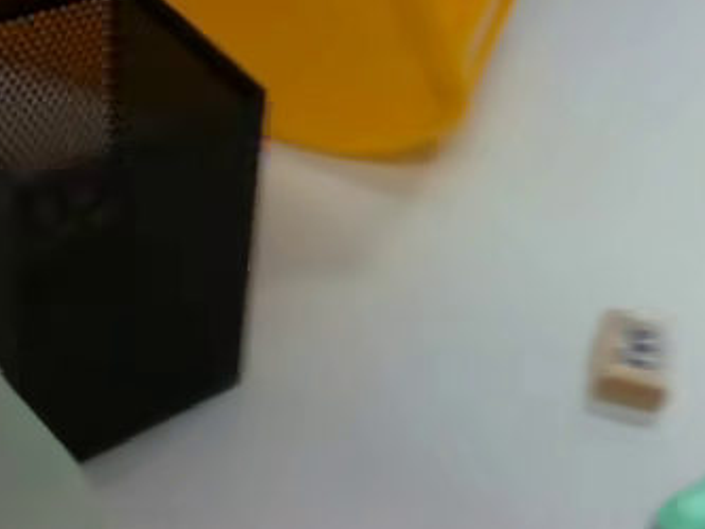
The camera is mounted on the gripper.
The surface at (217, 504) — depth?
36.3 centimeters.
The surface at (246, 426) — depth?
38.4 centimeters.
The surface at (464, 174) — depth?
48.7 centimeters.
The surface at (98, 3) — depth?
36.3 centimeters.
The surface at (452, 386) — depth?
40.6 centimeters.
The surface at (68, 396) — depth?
34.5 centimeters.
